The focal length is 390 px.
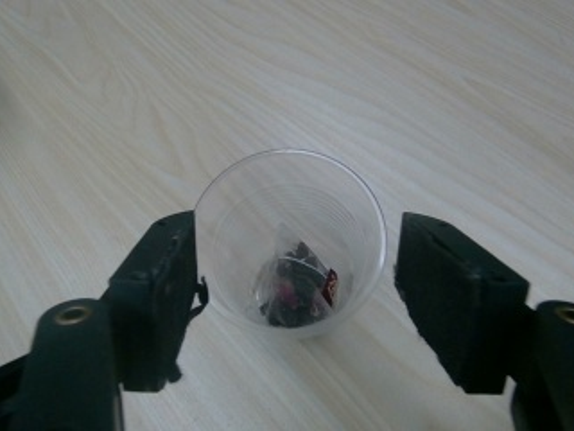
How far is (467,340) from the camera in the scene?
74mm

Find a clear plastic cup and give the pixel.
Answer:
(291,239)

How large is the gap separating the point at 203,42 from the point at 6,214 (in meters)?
0.20

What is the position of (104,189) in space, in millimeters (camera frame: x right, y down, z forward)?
(-124, -18, 258)

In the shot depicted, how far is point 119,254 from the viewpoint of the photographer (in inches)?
9.37

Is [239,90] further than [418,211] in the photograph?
Yes

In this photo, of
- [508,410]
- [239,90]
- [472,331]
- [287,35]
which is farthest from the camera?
[287,35]

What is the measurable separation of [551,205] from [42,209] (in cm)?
32.2

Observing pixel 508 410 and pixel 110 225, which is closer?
pixel 508 410

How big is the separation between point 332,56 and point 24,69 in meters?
0.26

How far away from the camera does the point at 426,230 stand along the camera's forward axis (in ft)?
0.30

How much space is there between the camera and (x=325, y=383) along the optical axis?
203 mm

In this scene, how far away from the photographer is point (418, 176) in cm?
24.9

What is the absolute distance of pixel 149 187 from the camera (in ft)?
0.84

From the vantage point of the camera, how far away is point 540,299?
216 mm

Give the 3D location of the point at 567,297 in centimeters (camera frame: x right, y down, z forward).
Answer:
(14.9, 4.3, 21.6)

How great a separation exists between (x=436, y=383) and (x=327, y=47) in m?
0.24

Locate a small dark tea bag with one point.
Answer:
(296,290)

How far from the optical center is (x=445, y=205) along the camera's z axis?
9.47 inches
